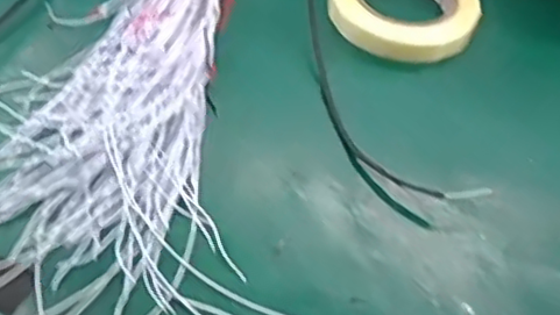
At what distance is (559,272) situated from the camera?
0.451 meters

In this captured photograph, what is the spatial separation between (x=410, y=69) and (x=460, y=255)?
0.564ft

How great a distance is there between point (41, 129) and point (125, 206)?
0.249 ft

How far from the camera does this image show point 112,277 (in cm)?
40.8

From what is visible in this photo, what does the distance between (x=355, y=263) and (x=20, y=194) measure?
0.671 ft

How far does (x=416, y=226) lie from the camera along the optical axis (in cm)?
46.0

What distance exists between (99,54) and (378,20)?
211 mm

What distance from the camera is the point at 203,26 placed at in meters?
0.520

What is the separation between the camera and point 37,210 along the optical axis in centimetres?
43.0

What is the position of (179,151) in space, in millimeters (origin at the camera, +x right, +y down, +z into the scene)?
(-65, -4, 467)

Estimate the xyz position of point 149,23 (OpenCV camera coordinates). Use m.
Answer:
(-0.095, -0.097, 0.519)

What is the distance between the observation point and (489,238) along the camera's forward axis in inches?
18.06

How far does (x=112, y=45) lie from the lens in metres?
0.510

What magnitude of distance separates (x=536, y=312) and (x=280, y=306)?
0.481 ft

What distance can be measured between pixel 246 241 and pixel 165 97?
0.378 feet

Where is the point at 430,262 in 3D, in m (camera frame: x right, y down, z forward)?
(0.089, 0.062, 0.446)

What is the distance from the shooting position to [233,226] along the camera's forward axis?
1.474ft

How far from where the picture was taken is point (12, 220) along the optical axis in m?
0.426
